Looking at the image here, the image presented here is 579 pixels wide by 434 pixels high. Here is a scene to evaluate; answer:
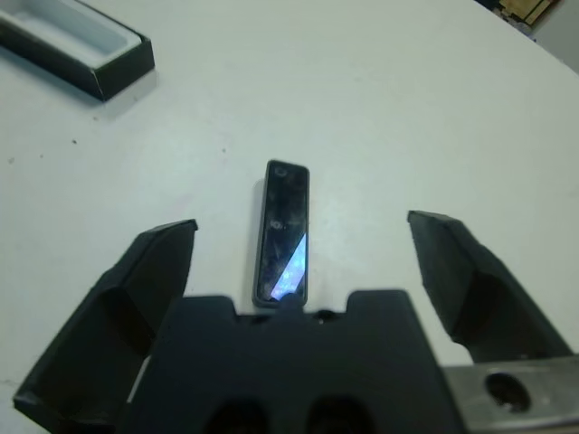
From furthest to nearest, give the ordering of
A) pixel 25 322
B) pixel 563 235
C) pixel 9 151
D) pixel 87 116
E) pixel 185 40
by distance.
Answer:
pixel 563 235, pixel 185 40, pixel 87 116, pixel 9 151, pixel 25 322

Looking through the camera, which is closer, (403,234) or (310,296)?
(310,296)

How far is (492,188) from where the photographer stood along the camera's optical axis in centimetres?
24.2

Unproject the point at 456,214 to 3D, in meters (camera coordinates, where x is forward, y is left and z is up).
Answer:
(0.215, -0.126, 0.014)

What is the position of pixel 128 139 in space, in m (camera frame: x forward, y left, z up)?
(0.160, 0.101, 0.055)

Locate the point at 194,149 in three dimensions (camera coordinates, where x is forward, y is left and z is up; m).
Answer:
(0.171, 0.066, 0.052)

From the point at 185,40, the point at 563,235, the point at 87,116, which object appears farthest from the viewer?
the point at 563,235

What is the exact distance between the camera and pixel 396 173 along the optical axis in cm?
21.5

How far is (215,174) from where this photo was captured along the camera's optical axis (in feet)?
0.55

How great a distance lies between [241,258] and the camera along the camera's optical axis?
0.493ft

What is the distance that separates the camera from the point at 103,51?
172 mm

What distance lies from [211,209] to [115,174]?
55 mm

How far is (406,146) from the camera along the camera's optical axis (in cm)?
23.1

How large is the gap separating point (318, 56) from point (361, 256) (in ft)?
0.64

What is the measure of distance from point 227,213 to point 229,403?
0.12 meters

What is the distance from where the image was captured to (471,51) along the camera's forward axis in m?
0.35

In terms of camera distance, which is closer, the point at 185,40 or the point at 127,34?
the point at 127,34

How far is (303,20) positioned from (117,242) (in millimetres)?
271

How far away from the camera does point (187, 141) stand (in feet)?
0.56

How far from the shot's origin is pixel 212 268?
0.14m

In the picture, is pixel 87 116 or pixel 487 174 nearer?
pixel 87 116

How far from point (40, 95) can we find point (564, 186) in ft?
1.49

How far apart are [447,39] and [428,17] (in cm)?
4.3
